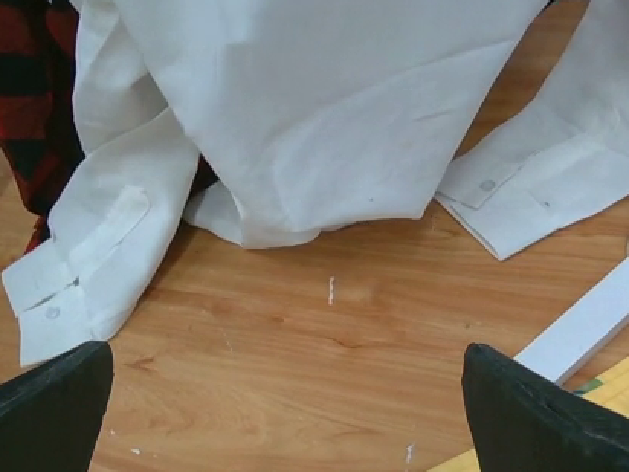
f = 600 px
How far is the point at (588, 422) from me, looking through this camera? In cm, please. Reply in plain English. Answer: Roughly 9.2 cm from the viewpoint.
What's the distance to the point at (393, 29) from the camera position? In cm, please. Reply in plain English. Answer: The camera is 35.9 cm from the point at (393, 29).
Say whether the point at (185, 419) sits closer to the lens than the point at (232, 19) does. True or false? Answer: False
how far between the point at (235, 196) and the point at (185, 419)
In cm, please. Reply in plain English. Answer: Close to 17.0 cm.
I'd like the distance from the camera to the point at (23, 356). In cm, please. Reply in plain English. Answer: The point at (23, 356) sits about 46.1 cm away.
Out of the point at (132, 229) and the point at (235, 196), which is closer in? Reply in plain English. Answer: The point at (235, 196) is closest.
